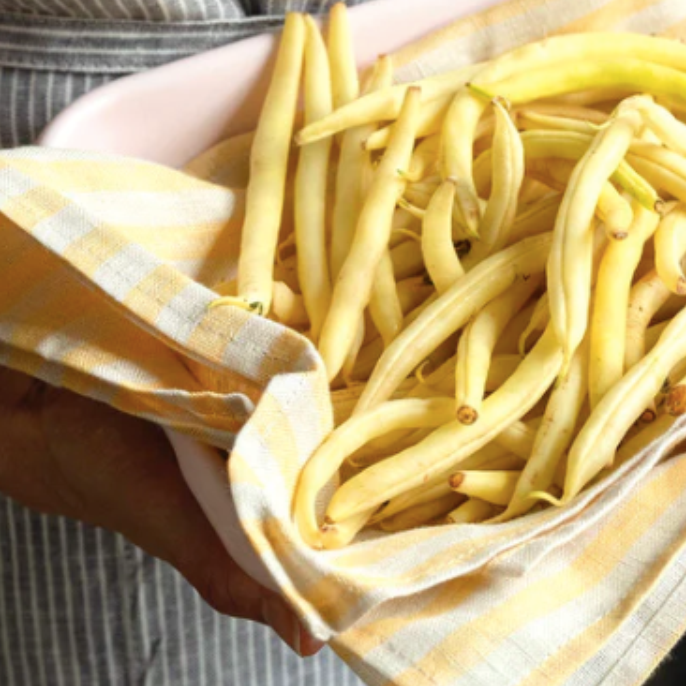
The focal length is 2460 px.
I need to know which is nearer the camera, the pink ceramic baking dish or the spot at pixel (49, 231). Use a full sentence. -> Of the two, the pink ceramic baking dish and the spot at pixel (49, 231), the one nearest the camera is the spot at pixel (49, 231).
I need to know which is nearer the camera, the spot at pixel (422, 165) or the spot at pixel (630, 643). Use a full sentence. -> Of the two, the spot at pixel (422, 165) and the spot at pixel (630, 643), the one nearest the camera is the spot at pixel (630, 643).
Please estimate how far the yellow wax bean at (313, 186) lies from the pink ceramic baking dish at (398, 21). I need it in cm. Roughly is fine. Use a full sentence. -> Measured in 3D, the distance from the yellow wax bean at (313, 186) to the pink ceramic baking dish at (398, 21) is 9 centimetres.
